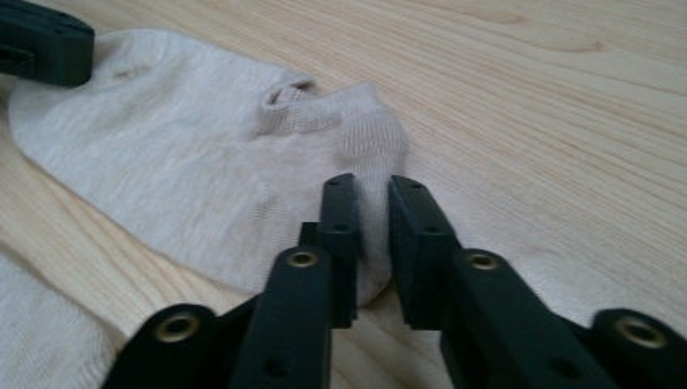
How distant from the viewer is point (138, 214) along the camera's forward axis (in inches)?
4.38

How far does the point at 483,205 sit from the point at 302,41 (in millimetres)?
107

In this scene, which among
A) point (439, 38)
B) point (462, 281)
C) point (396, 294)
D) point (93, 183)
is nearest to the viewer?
point (462, 281)

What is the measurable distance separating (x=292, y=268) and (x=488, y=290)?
35 mm

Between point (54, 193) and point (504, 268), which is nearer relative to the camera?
point (504, 268)

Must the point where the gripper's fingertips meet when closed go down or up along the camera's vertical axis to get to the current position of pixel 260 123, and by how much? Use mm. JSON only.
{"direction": "up", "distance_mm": 31}

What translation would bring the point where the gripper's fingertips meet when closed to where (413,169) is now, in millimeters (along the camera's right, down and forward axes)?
(15, -15, 7)

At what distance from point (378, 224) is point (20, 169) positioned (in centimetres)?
13.7

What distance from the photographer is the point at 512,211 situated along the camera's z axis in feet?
0.368

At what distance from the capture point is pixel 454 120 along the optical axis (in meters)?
0.131

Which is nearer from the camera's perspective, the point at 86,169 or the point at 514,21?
the point at 86,169

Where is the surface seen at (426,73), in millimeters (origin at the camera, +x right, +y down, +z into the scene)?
(34, -49, 144)

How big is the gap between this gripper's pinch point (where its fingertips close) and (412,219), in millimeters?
36

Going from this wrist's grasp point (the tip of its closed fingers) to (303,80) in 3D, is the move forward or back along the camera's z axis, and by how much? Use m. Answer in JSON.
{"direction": "forward", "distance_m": 0.027}

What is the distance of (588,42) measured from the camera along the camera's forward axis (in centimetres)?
14.5

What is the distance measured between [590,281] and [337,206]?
0.077 m

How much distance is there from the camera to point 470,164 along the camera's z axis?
12.2 centimetres

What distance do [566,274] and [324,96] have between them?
96 millimetres

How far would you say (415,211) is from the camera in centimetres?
8.0

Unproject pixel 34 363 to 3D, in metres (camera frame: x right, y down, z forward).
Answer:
(-0.089, 0.049, 0.102)

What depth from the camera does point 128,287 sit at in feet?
0.363

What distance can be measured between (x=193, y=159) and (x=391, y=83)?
81mm

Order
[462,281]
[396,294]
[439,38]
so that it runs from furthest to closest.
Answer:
[439,38]
[396,294]
[462,281]

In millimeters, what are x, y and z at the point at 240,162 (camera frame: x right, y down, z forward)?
(-33, -10, 114)

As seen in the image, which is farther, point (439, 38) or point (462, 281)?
point (439, 38)

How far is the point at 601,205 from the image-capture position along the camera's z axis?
0.363 feet

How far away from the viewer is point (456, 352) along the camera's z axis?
0.216 ft
